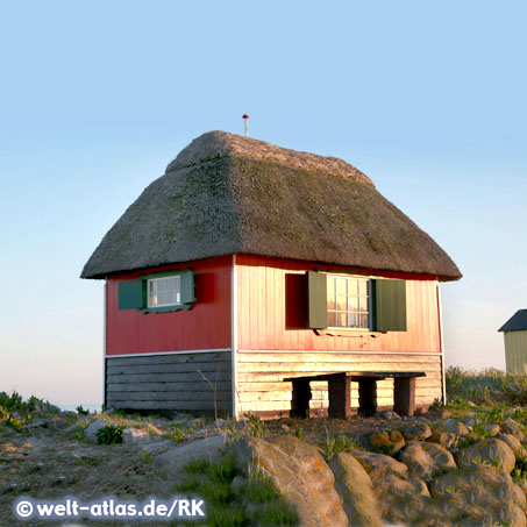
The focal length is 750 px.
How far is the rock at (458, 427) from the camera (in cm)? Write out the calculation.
Endpoints: (445, 421), (468, 433)
Physical span ≈ 38.2 cm
Apparent span = √((468 − 445)² + (433 − 421)²) = 26 px
Depth = focal length × physical span ÷ apparent span = 750 × 38.2 ÷ 26 = 1101.9 cm
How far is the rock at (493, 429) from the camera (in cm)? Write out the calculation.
Endpoints: (484, 429), (500, 429)
Physical span ≈ 25.0 cm
Apparent span = 500 − 484 = 16 px
Depth = focal length × physical span ÷ apparent span = 750 × 25.0 ÷ 16 = 1171.9 cm
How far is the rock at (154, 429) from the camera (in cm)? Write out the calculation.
Endpoints: (146, 424), (163, 434)
Physical span ≈ 30.2 cm
Apparent span = √((163 − 146)² + (434 − 424)²) = 20 px
Depth = focal length × physical span ÷ apparent span = 750 × 30.2 ÷ 20 = 1132.5 cm
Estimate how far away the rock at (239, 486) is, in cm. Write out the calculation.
Endpoints: (238, 475), (238, 494)
Physical span ≈ 19.7 cm
Apparent span = 494 − 475 = 19 px
Depth = focal length × physical span ÷ apparent span = 750 × 19.7 ÷ 19 = 777.6 cm
